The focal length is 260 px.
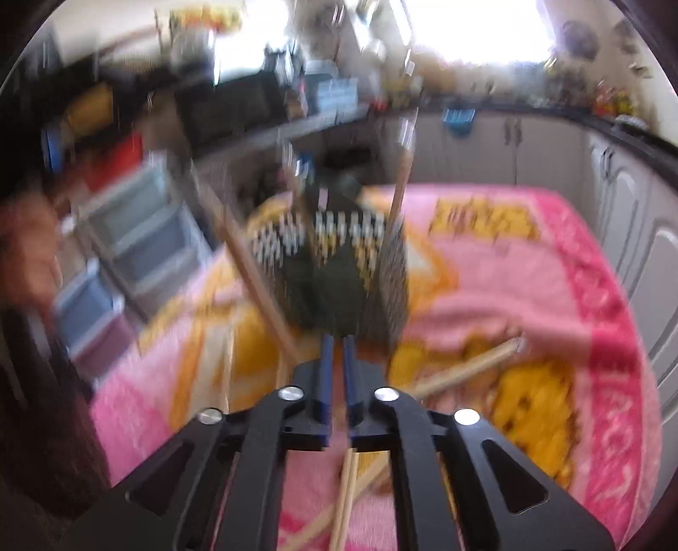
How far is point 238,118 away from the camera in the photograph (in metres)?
0.736

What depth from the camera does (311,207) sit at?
27.8cm

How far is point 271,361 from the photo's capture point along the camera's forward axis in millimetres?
289

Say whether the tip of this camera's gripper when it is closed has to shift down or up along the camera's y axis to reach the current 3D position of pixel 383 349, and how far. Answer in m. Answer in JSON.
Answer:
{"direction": "down", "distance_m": 0.037}

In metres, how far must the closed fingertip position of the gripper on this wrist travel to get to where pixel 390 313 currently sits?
0.117

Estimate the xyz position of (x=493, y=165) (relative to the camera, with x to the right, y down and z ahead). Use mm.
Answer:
(862, -621, 1139)

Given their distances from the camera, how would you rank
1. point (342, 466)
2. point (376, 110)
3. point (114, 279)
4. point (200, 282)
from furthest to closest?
point (376, 110), point (114, 279), point (200, 282), point (342, 466)

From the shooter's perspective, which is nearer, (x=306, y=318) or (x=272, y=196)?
(x=306, y=318)

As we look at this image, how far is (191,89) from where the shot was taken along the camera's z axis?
59.4 cm

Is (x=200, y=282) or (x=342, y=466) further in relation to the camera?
(x=200, y=282)

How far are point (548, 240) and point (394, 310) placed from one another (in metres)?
0.308

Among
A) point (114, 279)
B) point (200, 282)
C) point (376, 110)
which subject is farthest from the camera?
point (376, 110)

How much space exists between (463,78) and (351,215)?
1.918 m

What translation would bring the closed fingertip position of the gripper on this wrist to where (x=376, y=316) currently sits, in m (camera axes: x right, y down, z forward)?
(0.035, -0.002, 0.104)

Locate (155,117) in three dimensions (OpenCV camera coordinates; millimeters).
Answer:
(-757, -675, 732)

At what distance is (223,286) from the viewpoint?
1.484 ft

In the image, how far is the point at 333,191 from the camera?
255mm

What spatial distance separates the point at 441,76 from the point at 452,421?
6.827 ft

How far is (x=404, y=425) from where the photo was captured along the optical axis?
0.062m

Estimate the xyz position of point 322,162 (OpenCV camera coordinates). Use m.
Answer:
(-0.087, -0.709, 1.472)

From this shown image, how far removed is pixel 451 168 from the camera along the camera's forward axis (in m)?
1.316

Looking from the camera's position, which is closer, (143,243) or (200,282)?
(200,282)

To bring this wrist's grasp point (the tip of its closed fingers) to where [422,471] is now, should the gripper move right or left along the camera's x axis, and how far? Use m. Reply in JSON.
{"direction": "right", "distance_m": 0.019}

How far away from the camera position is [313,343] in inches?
11.65

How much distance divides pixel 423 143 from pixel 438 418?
1.576 m

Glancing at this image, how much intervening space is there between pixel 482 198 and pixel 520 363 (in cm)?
39.6

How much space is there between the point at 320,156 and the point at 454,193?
1230 millimetres
